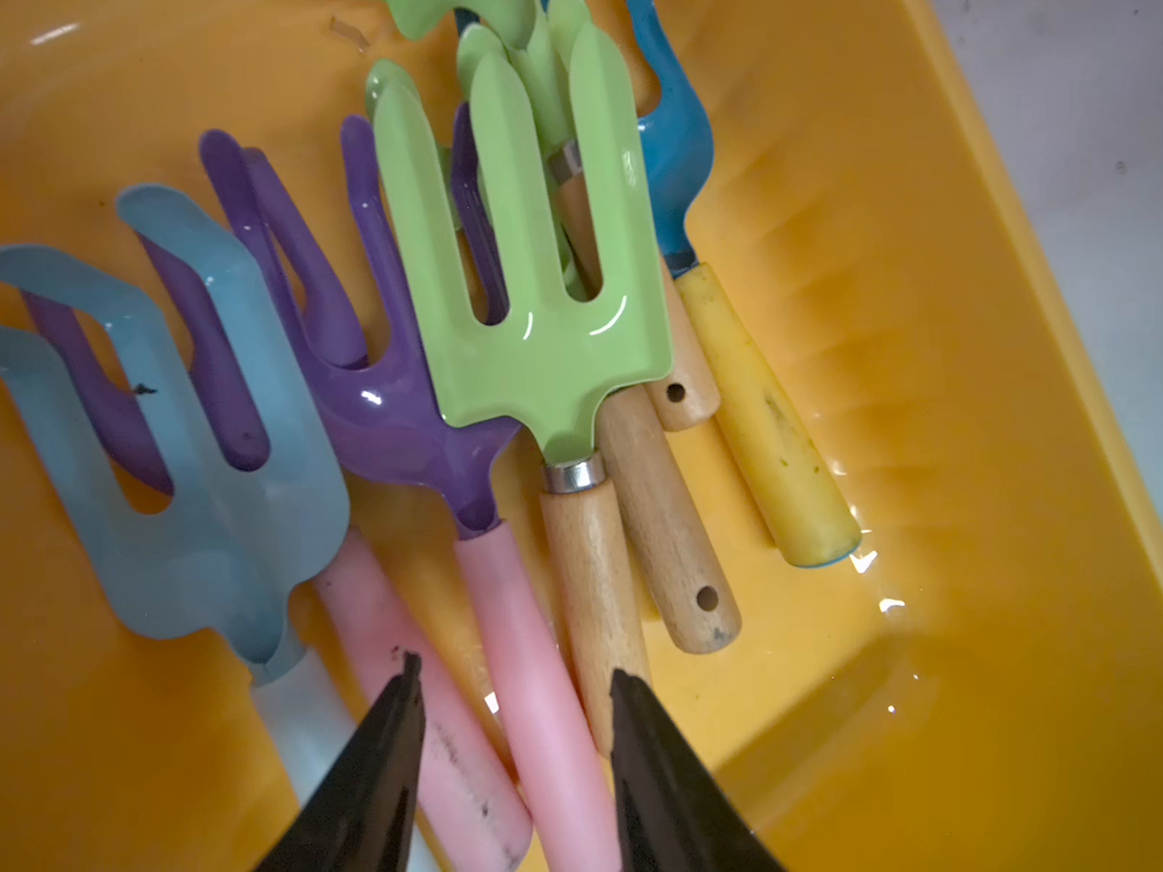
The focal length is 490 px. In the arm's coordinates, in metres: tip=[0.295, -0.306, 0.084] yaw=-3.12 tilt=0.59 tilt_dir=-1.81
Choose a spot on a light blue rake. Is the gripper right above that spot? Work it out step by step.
Light blue rake: at (221, 492)
Going straight down, the gripper lands at: (484, 631)
Error right in the picture ≈ -0.069 m
Error up in the picture ≈ 0.039 m
Picture right, in the arm's axes = (cos(yaw), sin(yaw)) = (cos(-3.12), sin(-3.12)) = (-1.000, -0.022)
Picture up, in the arm's axes = (-sin(yaw), cos(yaw)) = (0.022, -1.000)
Move = error right × picture right + error up × picture up = -0.069 × (-1.000, -0.022) + 0.039 × (0.022, -1.000) = (0.070, -0.037) m
Target = tip + move = (0.295, -0.306) + (0.070, -0.037) = (0.365, -0.343) m
Length of the move = √(0.070² + (-0.037)²) = 0.079 m
Lined up (within 0.02 m)? 0.079 ≥ 0.02, so no
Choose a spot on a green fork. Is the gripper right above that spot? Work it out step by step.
Green fork: at (537, 325)
Going straight down, the gripper lands at: (484, 631)
Error right in the picture ≈ 0.012 m
Error up in the picture ≈ 0.081 m
Picture right, in the arm's axes = (cos(yaw), sin(yaw)) = (cos(-3.12), sin(-3.12)) = (-1.000, -0.022)
Picture up, in the arm's axes = (-sin(yaw), cos(yaw)) = (0.022, -1.000)
Move = error right × picture right + error up × picture up = 0.012 × (-1.000, -0.022) + 0.081 × (0.022, -1.000) = (-0.010, -0.081) m
Target = tip + move = (0.295, -0.306) + (-0.010, -0.081) = (0.285, -0.387) m
Length of the move = √((-0.010)² + (-0.081)²) = 0.082 m
Lined up (within 0.02 m)? 0.082 ≥ 0.02, so no
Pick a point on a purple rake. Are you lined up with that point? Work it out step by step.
Purple rake: at (403, 423)
Going straight down, the gripper lands at: (484, 631)
Error right in the picture ≈ -0.024 m
Error up in the picture ≈ 0.057 m
Picture right, in the arm's axes = (cos(yaw), sin(yaw)) = (cos(-3.12), sin(-3.12)) = (-1.000, -0.022)
Picture up, in the arm's axes = (-sin(yaw), cos(yaw)) = (0.022, -1.000)
Move = error right × picture right + error up × picture up = -0.024 × (-1.000, -0.022) + 0.057 × (0.022, -1.000) = (0.025, -0.056) m
Target = tip + move = (0.295, -0.306) + (0.025, -0.056) = (0.320, -0.362) m
Length of the move = √(0.025² + (-0.056)²) = 0.061 m
Lined up (within 0.02 m)? 0.061 ≥ 0.02, so no
